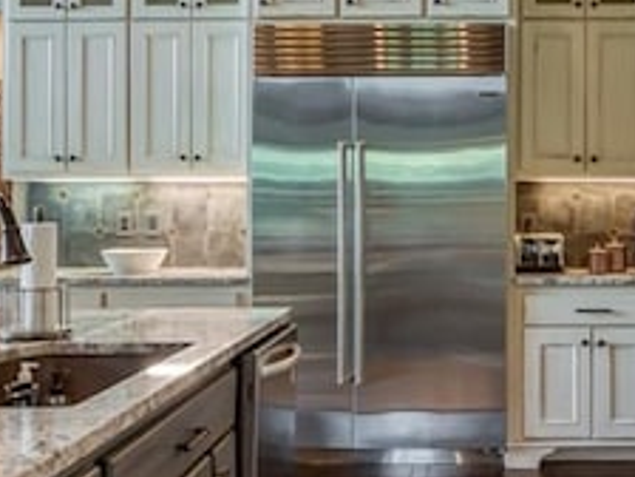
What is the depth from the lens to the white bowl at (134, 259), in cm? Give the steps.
Edge pixels: (102, 257), (167, 257)
Physical span across the view: about 33.0 cm
Apparent span = 167 - 102 = 65 px
Focal length: about 950 px
Distance from the camera = focal length * physical span / apparent span = 950 * 33.0 / 65 = 482.3 cm
